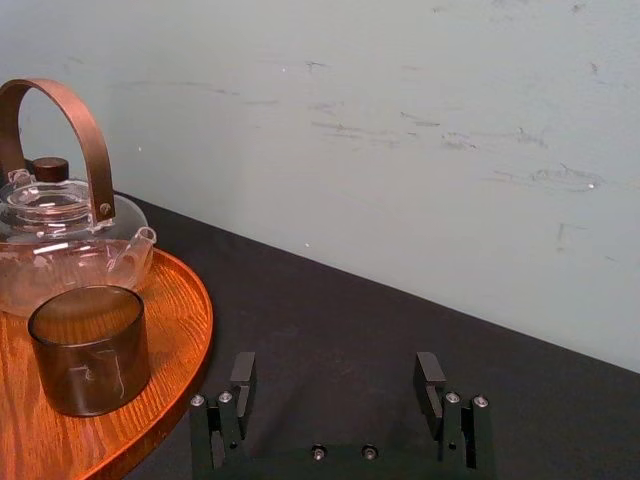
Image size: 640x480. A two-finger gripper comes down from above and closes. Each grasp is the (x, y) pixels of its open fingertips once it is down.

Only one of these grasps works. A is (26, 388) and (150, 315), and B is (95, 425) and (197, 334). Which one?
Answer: A

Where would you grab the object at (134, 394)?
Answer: [[15, 366], [162, 330]]

